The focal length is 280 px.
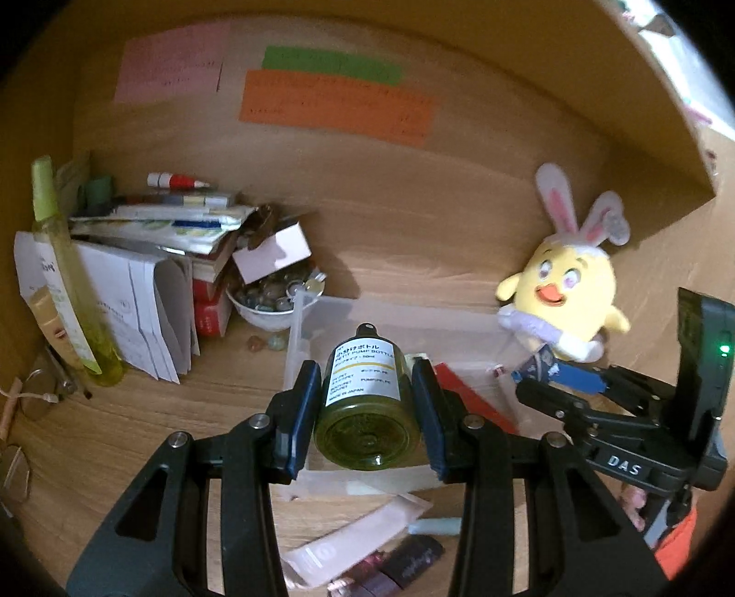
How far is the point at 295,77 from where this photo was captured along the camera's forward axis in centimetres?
21.8

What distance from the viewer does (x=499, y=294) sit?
416mm

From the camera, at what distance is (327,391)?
10.2cm

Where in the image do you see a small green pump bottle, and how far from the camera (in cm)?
(364, 404), 8.8 cm

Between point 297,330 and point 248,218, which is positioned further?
point 248,218

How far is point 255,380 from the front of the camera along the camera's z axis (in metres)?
0.251

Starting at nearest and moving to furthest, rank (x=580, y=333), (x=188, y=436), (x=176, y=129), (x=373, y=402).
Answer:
(x=188, y=436), (x=373, y=402), (x=176, y=129), (x=580, y=333)

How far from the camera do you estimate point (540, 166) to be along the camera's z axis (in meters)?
0.305

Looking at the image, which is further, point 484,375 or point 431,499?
point 484,375

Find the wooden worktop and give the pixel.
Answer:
(137, 432)

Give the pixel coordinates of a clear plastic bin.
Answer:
(302,340)

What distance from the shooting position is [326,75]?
223mm

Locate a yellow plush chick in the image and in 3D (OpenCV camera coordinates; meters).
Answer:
(570, 294), at (0.257, -0.004, 0.291)

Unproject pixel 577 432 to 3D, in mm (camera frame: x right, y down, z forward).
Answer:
(116, 75, 111)

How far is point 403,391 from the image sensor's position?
0.101 m

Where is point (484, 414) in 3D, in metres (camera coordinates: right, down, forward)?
(0.114, 0.115, 0.241)

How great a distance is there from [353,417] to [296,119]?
0.285 meters

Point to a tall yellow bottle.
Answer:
[69, 285]

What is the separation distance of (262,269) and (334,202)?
0.384 feet

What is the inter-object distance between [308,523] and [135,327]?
20.6cm

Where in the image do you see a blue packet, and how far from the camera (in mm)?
[542, 364], 180 mm

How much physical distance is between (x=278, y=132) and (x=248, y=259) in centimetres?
13.9

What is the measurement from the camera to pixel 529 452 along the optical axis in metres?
0.063
